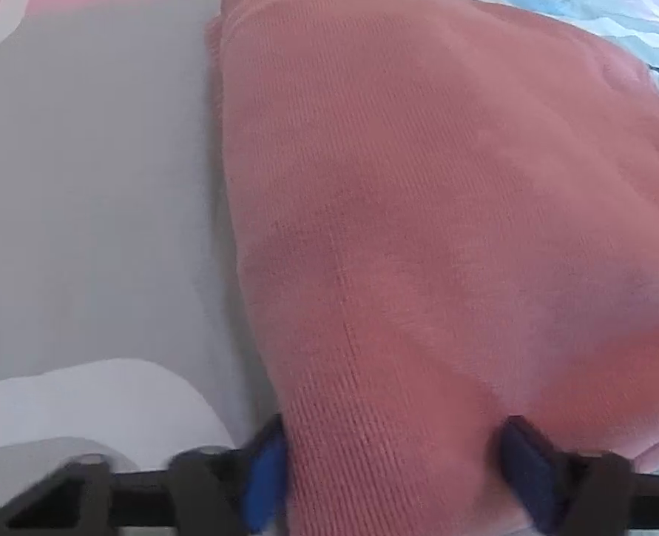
Estimate the camera's range to pixel x=533, y=141.
181 millimetres
Estimate the camera's range to pixel x=412, y=502.
115 millimetres
Estimate the camera's range to pixel x=215, y=406.
150 millimetres
Estimate the camera's range to pixel x=291, y=285.
142 millimetres
Estimate the camera's range to pixel x=564, y=477.
92 millimetres
